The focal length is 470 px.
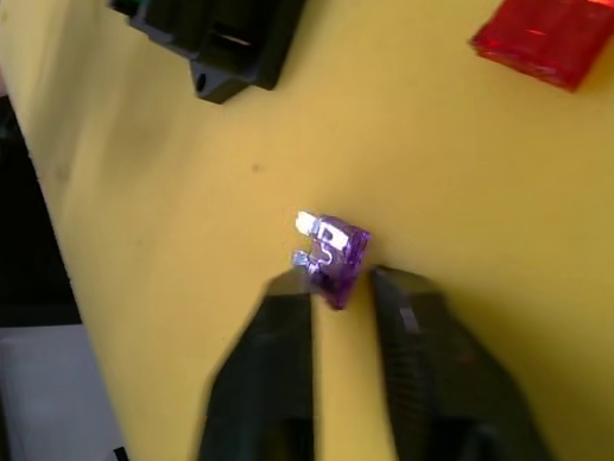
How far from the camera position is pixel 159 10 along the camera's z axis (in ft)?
0.36

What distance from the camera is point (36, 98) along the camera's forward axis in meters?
0.33

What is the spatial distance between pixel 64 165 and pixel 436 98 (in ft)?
0.79

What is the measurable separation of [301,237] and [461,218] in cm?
4.3

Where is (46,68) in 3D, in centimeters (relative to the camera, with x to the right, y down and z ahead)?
(-17.7, -11.0, 31.3)

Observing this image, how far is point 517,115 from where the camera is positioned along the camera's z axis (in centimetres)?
7.9

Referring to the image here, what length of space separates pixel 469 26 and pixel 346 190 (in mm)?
41

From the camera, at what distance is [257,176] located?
0.13m

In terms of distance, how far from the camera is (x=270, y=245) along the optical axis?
0.12 metres

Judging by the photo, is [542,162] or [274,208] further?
[274,208]

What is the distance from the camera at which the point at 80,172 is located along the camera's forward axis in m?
0.24

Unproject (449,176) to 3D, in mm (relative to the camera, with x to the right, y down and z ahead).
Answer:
(27, -10, 88)

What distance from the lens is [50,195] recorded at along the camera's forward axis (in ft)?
0.94

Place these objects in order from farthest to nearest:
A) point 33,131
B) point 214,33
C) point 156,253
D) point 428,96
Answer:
1. point 33,131
2. point 156,253
3. point 214,33
4. point 428,96

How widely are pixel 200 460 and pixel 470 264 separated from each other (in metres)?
0.06

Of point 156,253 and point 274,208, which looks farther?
point 156,253

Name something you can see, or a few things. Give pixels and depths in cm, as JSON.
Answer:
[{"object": "purple fuse", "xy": [334, 254], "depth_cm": 10.1}]

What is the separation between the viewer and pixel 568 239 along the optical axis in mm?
72
